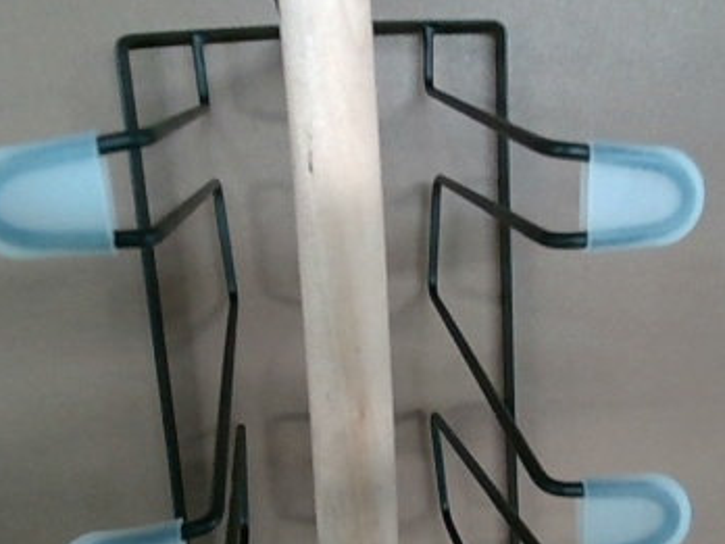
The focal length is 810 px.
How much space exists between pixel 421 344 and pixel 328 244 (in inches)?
7.45

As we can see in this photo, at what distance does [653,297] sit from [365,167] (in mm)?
218

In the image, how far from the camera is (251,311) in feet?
1.003

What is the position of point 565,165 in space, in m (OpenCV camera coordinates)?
(0.076, -0.040, 0.298)

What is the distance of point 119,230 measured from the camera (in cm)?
27.9

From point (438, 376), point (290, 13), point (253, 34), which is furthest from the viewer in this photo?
point (438, 376)

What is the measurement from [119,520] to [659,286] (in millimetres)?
230

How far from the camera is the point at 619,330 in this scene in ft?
1.020

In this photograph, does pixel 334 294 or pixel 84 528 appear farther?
pixel 84 528

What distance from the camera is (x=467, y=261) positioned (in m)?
0.304

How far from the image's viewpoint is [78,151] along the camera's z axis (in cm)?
14.1

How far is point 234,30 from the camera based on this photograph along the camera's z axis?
11.27 inches

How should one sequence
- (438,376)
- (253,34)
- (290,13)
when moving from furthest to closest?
(438,376) → (253,34) → (290,13)

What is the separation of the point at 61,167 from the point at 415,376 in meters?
0.195

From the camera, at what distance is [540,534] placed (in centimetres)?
32.4

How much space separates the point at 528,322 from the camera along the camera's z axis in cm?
30.9

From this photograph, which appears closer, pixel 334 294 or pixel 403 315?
pixel 334 294

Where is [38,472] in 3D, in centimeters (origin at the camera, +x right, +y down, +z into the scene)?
(-12.4, 7.7, 31.4)

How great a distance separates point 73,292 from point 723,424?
0.260m

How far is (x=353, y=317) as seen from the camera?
12.7 cm

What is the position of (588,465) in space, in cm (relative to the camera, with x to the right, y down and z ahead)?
(9.2, 7.9, 32.1)

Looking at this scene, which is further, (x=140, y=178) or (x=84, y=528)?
(x=84, y=528)

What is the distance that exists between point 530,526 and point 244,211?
0.558 feet
